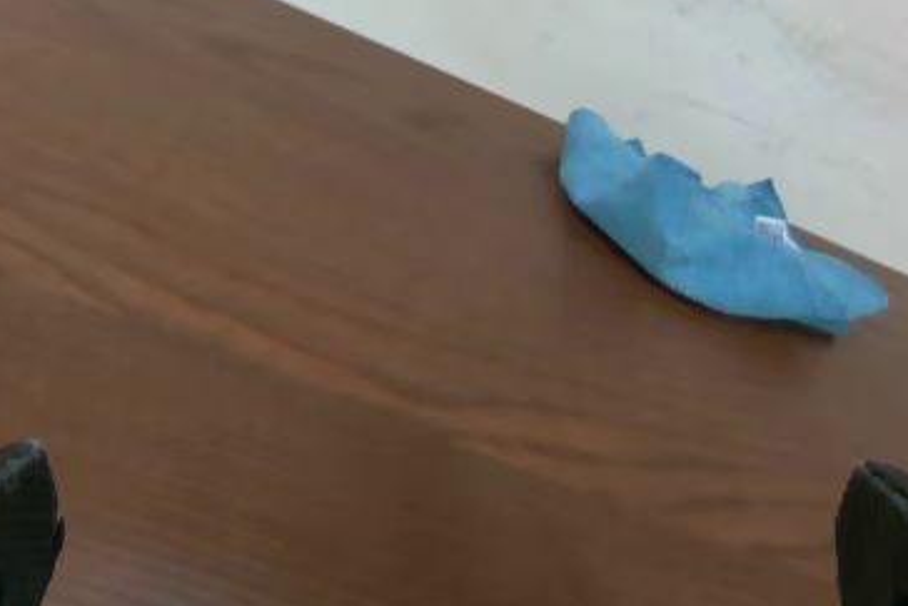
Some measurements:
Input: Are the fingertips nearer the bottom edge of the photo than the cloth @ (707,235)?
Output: Yes.
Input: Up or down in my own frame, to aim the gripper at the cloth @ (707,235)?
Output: Down.
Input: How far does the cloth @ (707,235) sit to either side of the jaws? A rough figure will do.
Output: Right by 15 cm.
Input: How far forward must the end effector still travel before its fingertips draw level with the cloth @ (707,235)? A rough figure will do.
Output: About 36 cm.
